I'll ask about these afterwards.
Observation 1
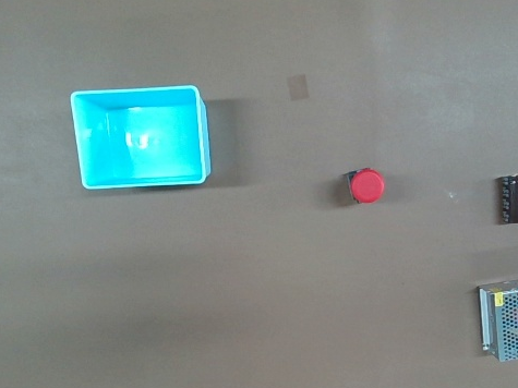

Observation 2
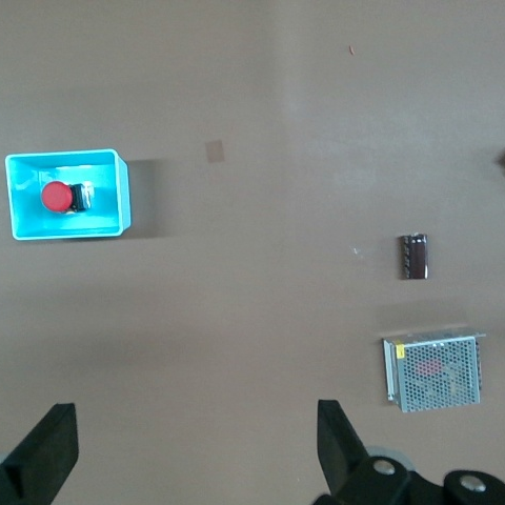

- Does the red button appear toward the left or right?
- Left
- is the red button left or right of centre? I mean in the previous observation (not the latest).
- Right
